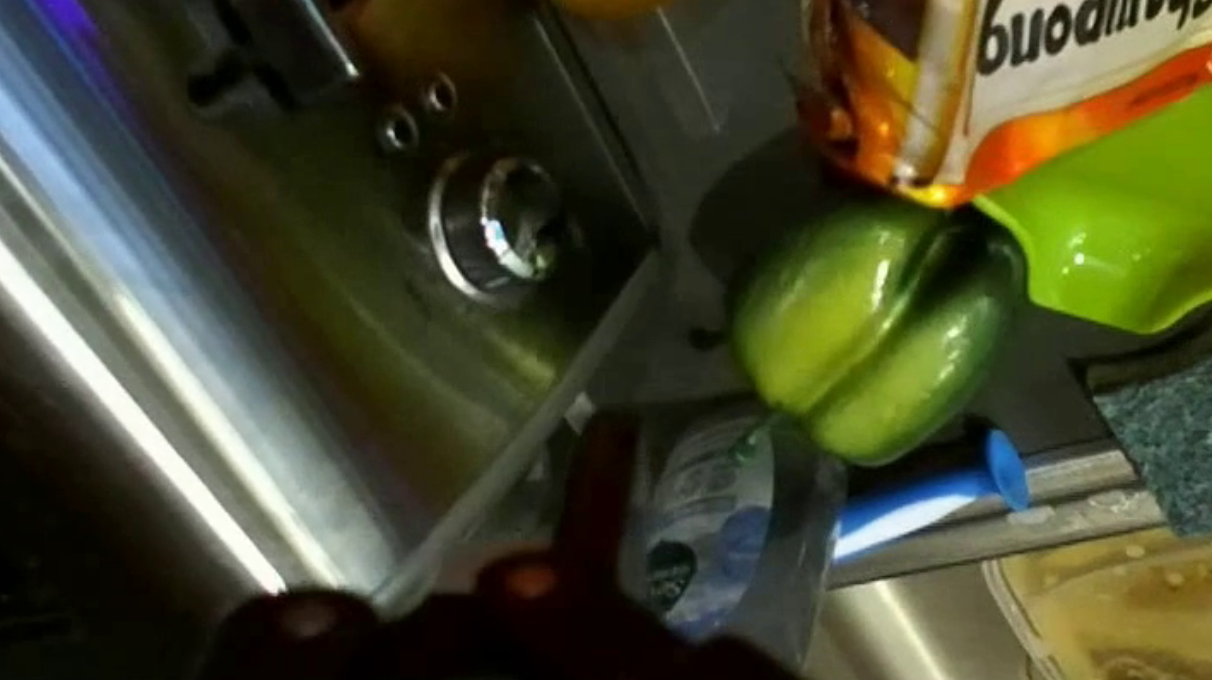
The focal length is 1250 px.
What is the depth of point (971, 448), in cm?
46.2
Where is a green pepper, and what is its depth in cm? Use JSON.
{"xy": [881, 298], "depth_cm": 35.2}
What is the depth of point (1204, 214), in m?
0.320
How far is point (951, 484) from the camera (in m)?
0.453
